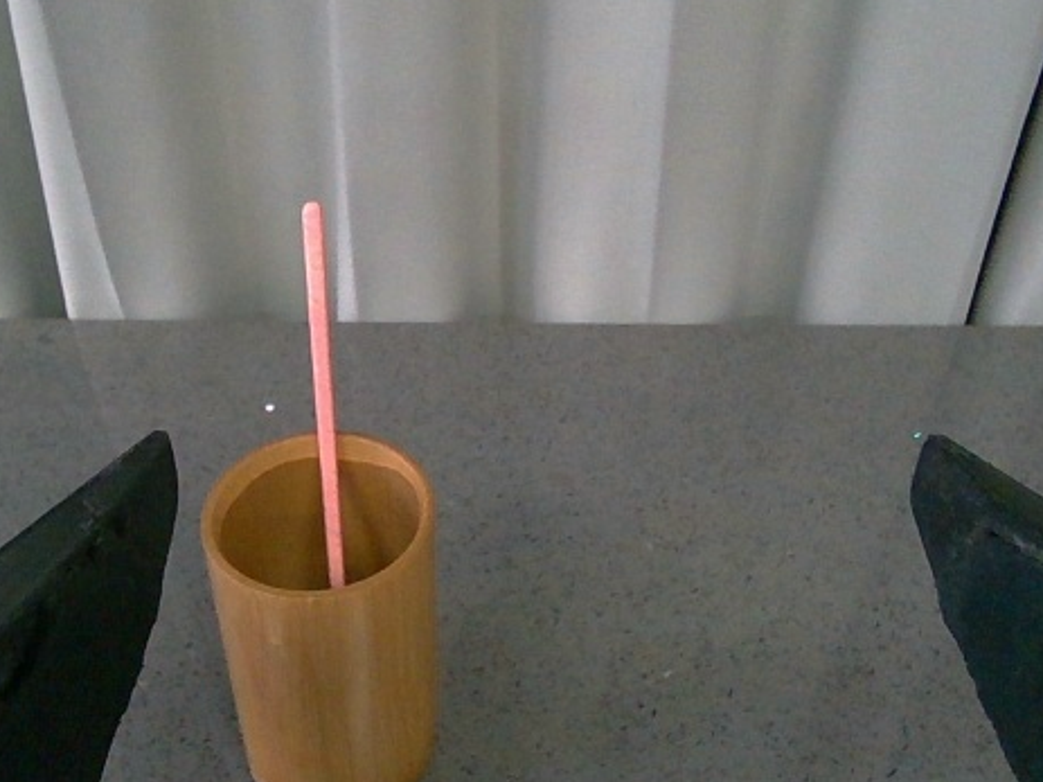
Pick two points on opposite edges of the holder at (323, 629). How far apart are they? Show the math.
Actual size: about 7.5 cm
Edge pixels: (219, 612), (435, 608)
Size in the image = sqrt((435 - 219)^2 + (612 - 608)^2) = 216 px
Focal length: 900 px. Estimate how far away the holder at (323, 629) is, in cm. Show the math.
Depth = focal length * actual size / size in the image = 900 * 7.5 / 216 = 31.2 cm
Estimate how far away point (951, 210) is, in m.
0.600
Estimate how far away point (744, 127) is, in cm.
57.8
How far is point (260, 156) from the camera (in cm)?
62.7
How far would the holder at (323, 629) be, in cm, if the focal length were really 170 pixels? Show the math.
Depth = focal length * actual size / size in the image = 170 * 7.5 / 216 = 5.9 cm
